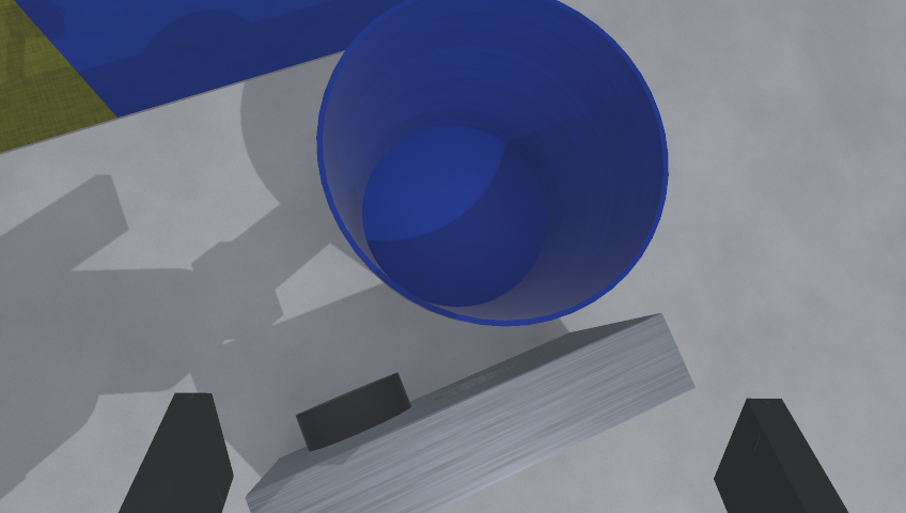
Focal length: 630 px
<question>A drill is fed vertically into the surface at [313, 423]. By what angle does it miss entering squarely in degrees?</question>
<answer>46</answer>
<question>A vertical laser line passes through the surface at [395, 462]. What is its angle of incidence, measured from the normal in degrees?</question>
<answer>0</answer>
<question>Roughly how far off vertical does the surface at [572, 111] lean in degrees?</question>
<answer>9</answer>
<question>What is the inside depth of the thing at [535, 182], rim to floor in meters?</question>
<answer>0.095</answer>
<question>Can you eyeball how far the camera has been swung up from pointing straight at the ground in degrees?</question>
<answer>14</answer>
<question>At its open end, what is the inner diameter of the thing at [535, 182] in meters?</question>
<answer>0.123</answer>
